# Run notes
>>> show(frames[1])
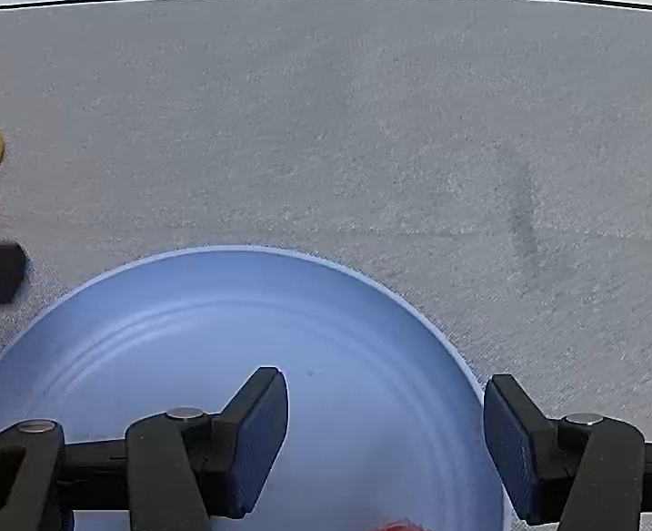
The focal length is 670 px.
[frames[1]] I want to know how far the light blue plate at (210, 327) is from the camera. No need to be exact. approx. 27 centimeters
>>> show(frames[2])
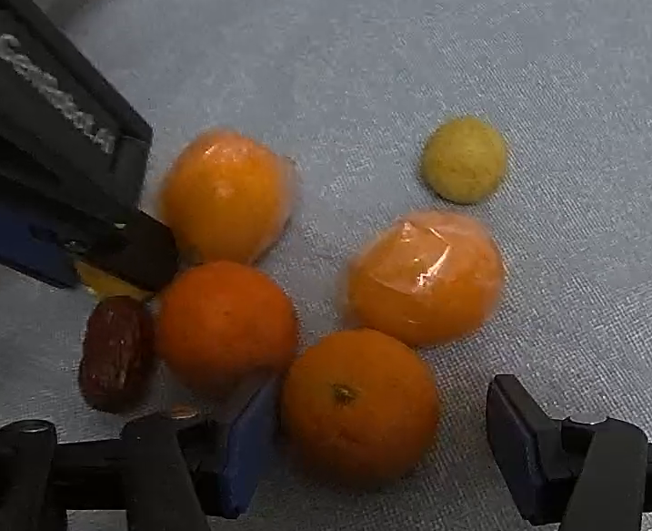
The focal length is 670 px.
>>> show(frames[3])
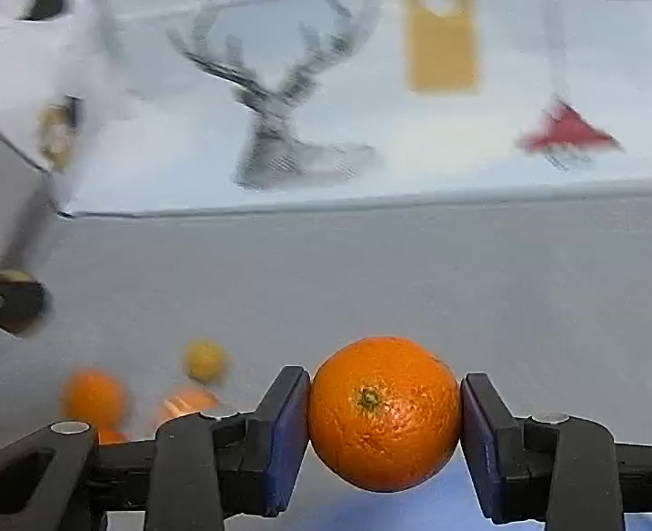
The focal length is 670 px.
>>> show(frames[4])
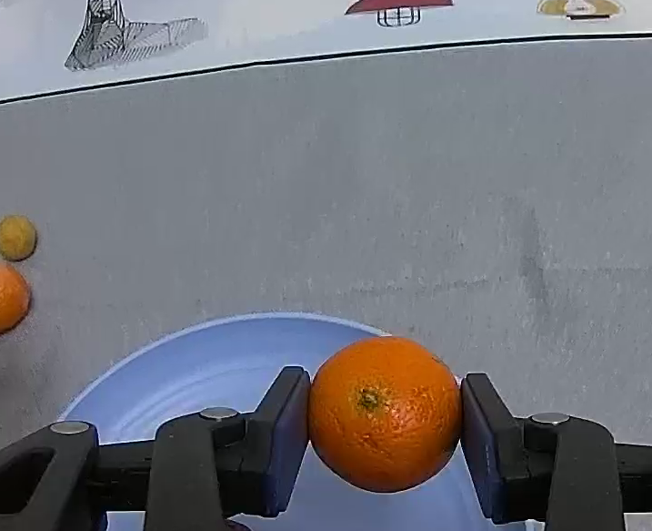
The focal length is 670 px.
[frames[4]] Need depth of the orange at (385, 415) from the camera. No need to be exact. approx. 13 centimeters
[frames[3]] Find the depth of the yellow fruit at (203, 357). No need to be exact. approx. 41 centimeters
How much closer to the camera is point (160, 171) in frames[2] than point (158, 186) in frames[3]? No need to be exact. 37 centimeters
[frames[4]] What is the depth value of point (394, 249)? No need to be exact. approx. 34 centimeters
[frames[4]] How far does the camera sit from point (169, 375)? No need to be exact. approx. 29 centimeters
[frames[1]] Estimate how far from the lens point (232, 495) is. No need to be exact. approx. 10 centimeters
